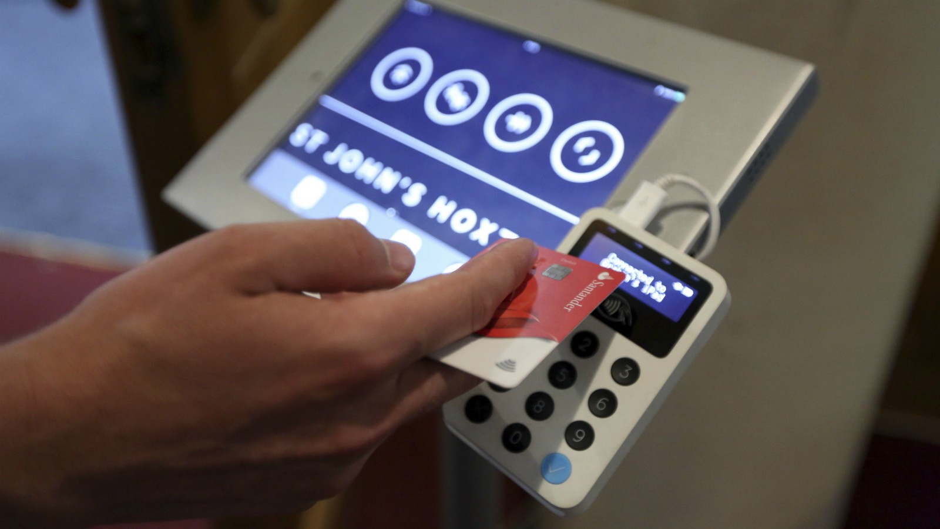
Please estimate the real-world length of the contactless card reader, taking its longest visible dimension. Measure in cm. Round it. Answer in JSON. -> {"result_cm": 10}
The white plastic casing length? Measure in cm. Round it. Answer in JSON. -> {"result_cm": 10}
